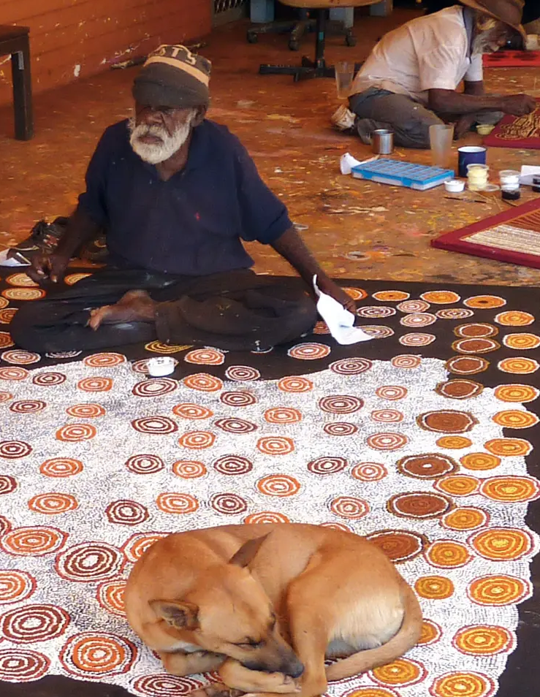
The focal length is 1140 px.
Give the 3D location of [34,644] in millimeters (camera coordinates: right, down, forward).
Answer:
(-460, 579, 2227)

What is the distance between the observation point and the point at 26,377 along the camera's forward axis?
3.49 m

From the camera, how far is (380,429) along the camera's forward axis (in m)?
3.13

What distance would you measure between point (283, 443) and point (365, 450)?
0.22 meters

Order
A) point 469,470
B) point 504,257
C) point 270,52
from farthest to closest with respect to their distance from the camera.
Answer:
point 270,52, point 504,257, point 469,470

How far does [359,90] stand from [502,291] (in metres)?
2.60

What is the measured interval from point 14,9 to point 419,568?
18.6ft

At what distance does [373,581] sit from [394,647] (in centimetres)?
13

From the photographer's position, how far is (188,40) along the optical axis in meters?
9.36

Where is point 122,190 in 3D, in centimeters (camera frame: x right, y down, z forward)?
(-49, -52, 374)

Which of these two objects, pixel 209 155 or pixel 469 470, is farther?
pixel 209 155

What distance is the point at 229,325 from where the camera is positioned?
3.64 m

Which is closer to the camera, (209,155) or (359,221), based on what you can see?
(209,155)

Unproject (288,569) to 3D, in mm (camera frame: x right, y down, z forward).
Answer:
(33, 397, 2047)

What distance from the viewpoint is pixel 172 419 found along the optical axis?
320 cm

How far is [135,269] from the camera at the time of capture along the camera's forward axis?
3.83 meters

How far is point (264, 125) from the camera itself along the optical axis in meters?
6.82

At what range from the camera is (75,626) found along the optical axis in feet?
7.49

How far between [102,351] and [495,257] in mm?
1713

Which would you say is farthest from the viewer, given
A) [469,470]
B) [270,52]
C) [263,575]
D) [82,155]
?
[270,52]

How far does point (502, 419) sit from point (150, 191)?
53.9 inches

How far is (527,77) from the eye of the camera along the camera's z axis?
8243 mm

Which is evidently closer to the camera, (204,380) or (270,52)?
(204,380)
